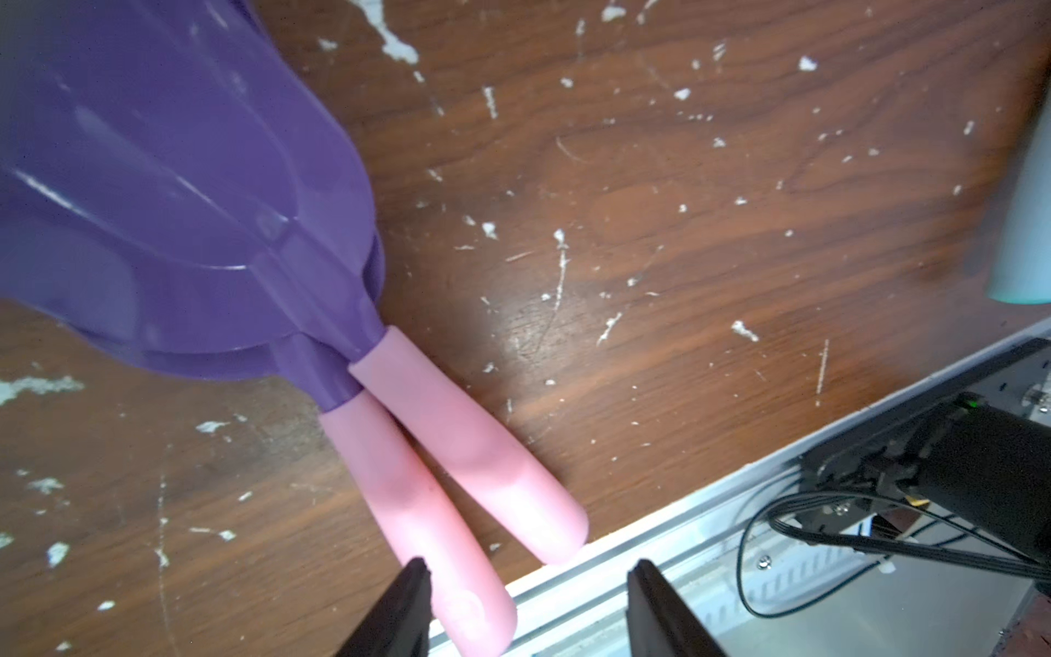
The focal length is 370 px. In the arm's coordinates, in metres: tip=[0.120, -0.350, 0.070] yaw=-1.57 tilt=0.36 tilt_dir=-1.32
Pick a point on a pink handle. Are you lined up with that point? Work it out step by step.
Pink handle: pixel (410, 501)
Going straight down, the gripper lands at: (496, 480)
Error right in the image ~ -0.027 m
Error up in the image ~ -0.003 m
Image right, in the arm's axes = (cos(yaw), sin(yaw)) = (cos(-1.57), sin(-1.57)) = (0.001, -1.000)
Image up, in the arm's axes = (-sin(yaw), cos(yaw)) = (1.000, 0.001)
Move = error right * image right + error up * image up = -0.027 * (0.001, -1.000) + (-0.003) * (1.000, 0.001) = (-0.003, 0.027) m
Target = tip + move = (0.120, -0.350) + (-0.003, 0.027) = (0.117, -0.323) m
Length of the move = sqrt((-0.003)**2 + 0.027**2) = 0.027 m
Lined up (within 0.02 m)? 0.027 >= 0.02, so no
